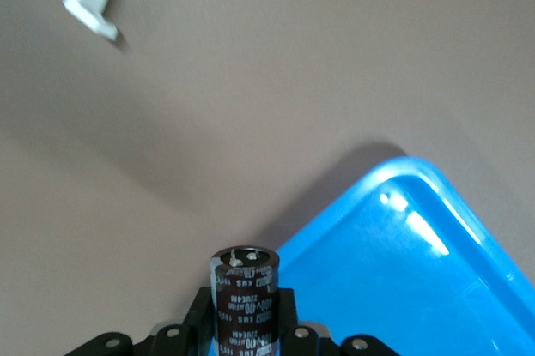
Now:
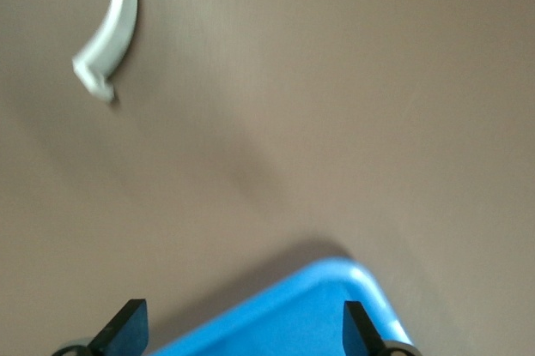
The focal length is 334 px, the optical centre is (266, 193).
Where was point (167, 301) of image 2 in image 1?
[228, 238]
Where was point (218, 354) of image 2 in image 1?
[288, 276]
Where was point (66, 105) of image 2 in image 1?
[67, 55]
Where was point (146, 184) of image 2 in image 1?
[177, 124]
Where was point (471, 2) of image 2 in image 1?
out of view
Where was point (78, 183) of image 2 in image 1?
[105, 139]
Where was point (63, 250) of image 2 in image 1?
[110, 211]
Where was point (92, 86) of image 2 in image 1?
[91, 23]
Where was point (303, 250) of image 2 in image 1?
[354, 158]
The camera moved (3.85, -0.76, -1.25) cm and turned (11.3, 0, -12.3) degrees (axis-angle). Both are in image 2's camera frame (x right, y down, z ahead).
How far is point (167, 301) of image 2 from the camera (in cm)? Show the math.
In image 1: (228, 238)
Lens distortion: small
With the camera's turn undone = (228, 238) rotated by (-11.3, 0, 12.3) degrees = (210, 298)
Parallax in x = 210 − 167 = 43 px
Pixels from centre = 210 − 266 = -56 px
Depth = (focal length × move right − pixels from centre × move ahead) ÷ parallax = (334 × 3.85 − (-56) × (-1.25)) ÷ 43 = (1285.9 − 70) ÷ 43 = 1215.9 ÷ 43 = 28.3 cm
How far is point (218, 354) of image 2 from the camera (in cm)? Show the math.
In image 1: (288, 276)
Lens distortion: small
With the camera's turn undone = (288, 276) rotated by (-11.3, 0, 12.3) degrees = (263, 353)
Parallax in x = 263 − 218 = 45 px
Pixels from centre = 263 − 266 = -3 px
Depth = (focal length × move right − pixels from centre × move ahead) ÷ parallax = (334 × 3.85 − (-3) × (-1.25)) ÷ 45 = (1285.9 − 3.75) ÷ 45 = 1282.15 ÷ 45 = 28.5 cm
